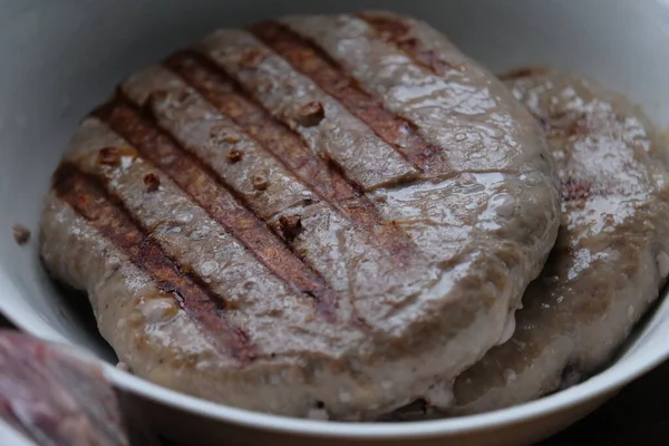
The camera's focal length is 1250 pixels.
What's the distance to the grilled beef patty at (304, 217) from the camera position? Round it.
Approximately 24 centimeters.
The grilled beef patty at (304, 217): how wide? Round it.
Maybe 10 centimeters.
